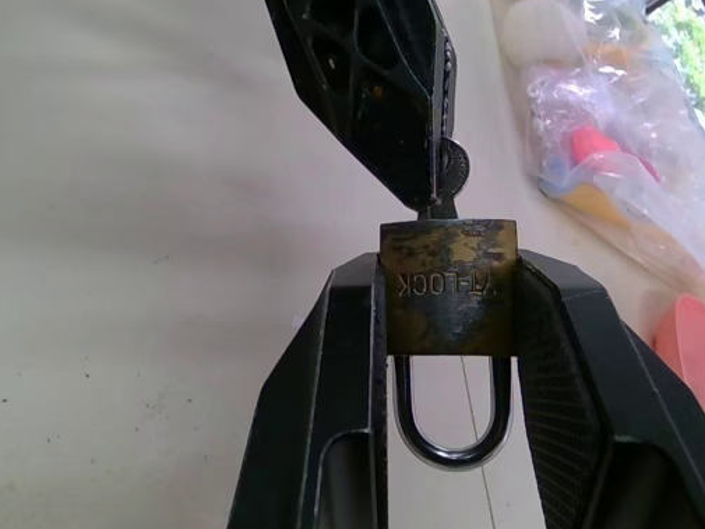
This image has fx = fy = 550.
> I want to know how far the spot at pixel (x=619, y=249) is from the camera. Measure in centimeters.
approx. 45.2 cm
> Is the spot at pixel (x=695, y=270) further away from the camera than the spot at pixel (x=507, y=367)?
yes
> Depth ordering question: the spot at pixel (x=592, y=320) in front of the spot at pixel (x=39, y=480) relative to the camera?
yes
